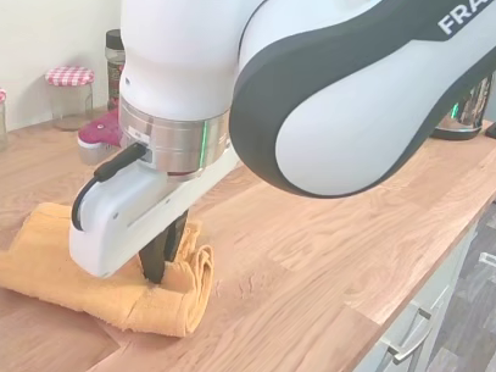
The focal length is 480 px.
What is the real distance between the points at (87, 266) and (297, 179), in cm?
18.9
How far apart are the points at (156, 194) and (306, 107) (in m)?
0.184
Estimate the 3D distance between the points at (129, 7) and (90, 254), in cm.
17.6
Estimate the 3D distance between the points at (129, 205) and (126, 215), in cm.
0.8
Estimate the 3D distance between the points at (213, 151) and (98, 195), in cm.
9.2
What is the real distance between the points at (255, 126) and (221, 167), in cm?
22.3
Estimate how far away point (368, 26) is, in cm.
21.4
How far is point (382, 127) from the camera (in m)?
0.223
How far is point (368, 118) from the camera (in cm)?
22.1
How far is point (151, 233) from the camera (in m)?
0.391
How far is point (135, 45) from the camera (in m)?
0.309
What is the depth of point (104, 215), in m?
0.327
